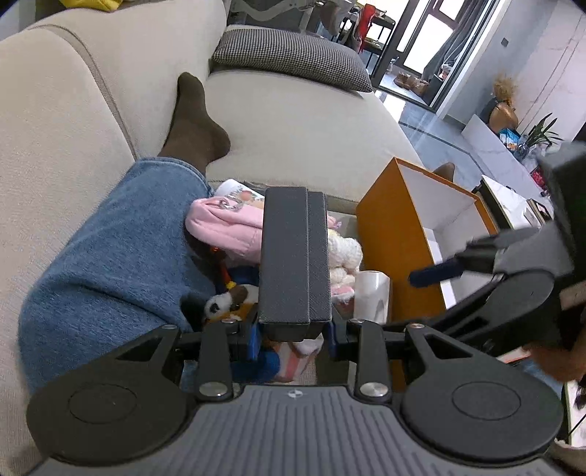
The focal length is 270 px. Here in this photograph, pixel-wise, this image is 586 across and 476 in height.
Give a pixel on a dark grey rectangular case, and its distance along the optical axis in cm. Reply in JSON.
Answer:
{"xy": [293, 252], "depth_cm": 12.2}

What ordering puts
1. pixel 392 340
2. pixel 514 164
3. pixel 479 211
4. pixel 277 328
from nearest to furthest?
pixel 392 340 → pixel 277 328 → pixel 479 211 → pixel 514 164

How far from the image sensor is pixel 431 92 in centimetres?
249.0

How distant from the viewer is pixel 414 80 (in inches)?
104.18

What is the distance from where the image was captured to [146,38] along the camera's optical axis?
28.7 centimetres

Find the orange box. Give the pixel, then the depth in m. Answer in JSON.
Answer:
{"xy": [396, 234], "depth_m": 0.321}

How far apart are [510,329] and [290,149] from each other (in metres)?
0.453

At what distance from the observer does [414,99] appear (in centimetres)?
248.1

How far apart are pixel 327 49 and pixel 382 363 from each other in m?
0.888

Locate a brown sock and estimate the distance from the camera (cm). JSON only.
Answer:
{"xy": [197, 117], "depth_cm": 40.5}

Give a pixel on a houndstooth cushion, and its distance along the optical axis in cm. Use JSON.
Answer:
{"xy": [289, 59], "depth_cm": 64.2}

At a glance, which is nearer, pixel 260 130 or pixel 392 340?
pixel 392 340

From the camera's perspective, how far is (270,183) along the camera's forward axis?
41.3cm

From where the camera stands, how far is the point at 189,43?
447 millimetres

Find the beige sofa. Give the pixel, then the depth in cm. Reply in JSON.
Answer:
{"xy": [300, 121], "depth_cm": 55.4}

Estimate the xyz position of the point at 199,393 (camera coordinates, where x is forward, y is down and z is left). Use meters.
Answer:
(0.060, 0.036, 0.024)

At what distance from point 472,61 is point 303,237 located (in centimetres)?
305.3

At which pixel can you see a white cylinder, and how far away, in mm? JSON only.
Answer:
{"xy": [372, 297], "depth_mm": 264}

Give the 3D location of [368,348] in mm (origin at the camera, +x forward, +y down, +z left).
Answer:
(83, 32, -23)

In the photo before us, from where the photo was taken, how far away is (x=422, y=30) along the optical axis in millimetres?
2475

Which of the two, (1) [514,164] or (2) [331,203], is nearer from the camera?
(2) [331,203]

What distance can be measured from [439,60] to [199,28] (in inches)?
138.39

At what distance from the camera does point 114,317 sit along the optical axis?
127 mm
